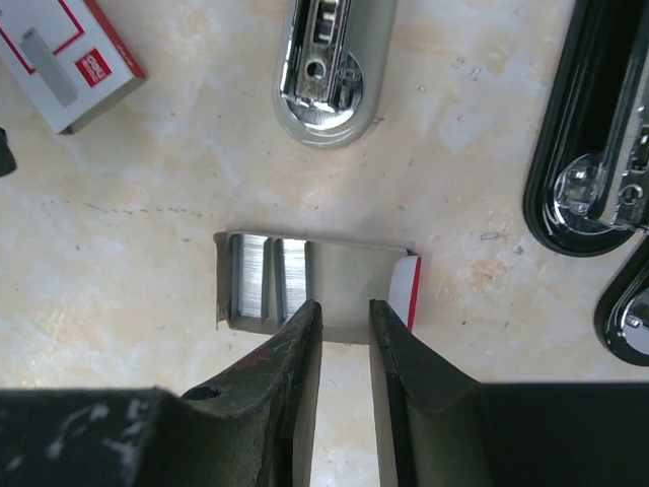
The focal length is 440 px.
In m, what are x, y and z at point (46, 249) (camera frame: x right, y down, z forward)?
(-0.118, 0.002, 0.194)

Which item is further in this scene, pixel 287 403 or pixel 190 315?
pixel 190 315

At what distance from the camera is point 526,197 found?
0.502ft

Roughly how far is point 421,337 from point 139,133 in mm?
137

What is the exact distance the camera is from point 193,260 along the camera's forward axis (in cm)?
18.5

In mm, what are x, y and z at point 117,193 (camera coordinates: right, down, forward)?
(-83, -20, 183)

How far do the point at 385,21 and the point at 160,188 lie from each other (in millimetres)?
106

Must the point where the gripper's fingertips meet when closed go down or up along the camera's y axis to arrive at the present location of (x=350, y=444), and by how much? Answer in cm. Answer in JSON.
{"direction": "down", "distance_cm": 6.9}

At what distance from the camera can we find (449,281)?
169 mm

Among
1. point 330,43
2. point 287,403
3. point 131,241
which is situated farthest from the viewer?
point 131,241

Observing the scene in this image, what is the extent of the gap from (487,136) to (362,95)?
4.7 centimetres

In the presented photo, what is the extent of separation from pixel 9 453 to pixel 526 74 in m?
0.164

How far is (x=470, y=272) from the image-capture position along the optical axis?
16.7cm

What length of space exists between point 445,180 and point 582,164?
46 millimetres

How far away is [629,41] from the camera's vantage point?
0.129 metres

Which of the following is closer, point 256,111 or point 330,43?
point 330,43

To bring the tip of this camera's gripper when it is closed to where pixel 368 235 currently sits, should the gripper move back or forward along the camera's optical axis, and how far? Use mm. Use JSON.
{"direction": "forward", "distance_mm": 21}

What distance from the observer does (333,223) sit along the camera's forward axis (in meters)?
0.171

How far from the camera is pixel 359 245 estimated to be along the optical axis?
169mm

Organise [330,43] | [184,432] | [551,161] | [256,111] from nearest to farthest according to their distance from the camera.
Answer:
[184,432], [330,43], [551,161], [256,111]

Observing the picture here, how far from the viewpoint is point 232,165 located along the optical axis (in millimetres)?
172

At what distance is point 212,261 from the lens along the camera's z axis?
18.3 centimetres

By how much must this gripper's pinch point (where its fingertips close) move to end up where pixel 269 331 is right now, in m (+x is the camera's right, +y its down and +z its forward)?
(-0.030, 0.014, 0.031)

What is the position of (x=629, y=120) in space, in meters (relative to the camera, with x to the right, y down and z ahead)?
(0.089, -0.036, 0.121)

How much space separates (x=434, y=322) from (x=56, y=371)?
174 millimetres

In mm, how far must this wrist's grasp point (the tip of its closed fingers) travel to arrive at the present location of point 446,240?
48

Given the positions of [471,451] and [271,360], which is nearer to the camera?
[471,451]
